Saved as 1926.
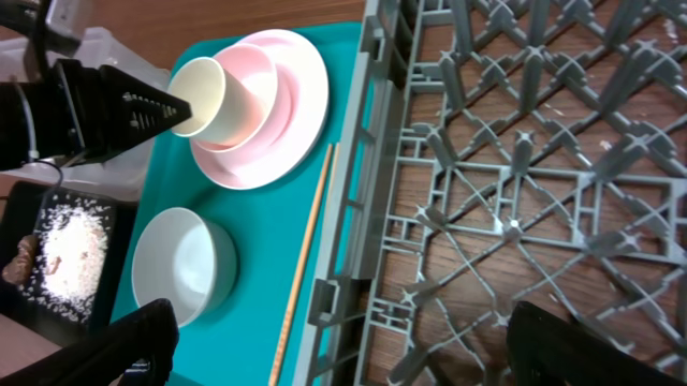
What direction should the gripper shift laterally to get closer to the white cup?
Left.

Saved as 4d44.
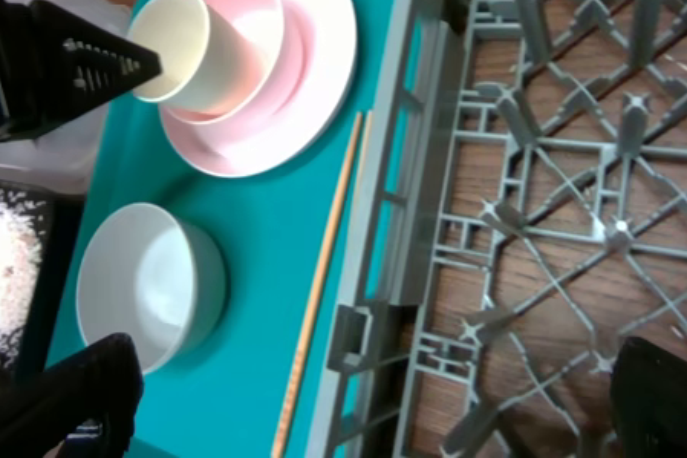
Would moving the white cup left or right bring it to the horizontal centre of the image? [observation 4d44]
Right.

